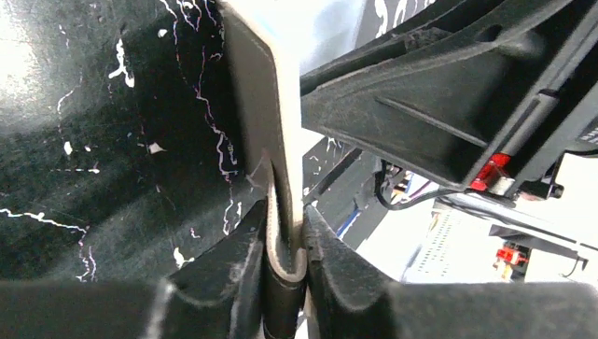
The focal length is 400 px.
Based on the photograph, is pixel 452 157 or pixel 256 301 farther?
pixel 452 157

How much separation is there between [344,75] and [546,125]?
0.273ft

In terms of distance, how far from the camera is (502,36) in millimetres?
139

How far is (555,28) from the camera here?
0.461 ft

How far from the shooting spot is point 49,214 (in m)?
0.125

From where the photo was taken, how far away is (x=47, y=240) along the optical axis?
0.127 m

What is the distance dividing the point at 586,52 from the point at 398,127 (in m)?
0.070

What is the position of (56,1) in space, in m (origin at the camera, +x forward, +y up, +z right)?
(0.107, 0.046, -0.066)

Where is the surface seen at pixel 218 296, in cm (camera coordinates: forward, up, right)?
(6.8, -2.1, -1.3)

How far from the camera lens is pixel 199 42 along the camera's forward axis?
156 mm

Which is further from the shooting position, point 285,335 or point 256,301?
point 285,335

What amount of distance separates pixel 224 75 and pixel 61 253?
0.093 metres

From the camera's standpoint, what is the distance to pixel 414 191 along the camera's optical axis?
1.692 feet

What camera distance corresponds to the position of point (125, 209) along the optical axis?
150 mm

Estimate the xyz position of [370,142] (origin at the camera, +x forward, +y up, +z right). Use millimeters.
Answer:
(176, 12, 31)

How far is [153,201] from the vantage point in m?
0.162

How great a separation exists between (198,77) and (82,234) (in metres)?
0.073

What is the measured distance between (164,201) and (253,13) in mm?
84

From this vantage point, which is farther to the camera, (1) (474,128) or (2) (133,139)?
(1) (474,128)

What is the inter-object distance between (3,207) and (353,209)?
12.11 inches

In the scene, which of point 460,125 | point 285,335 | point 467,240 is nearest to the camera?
point 285,335

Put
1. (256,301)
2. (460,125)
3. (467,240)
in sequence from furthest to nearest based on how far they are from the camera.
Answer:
(467,240) > (460,125) > (256,301)

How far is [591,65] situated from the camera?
0.146m
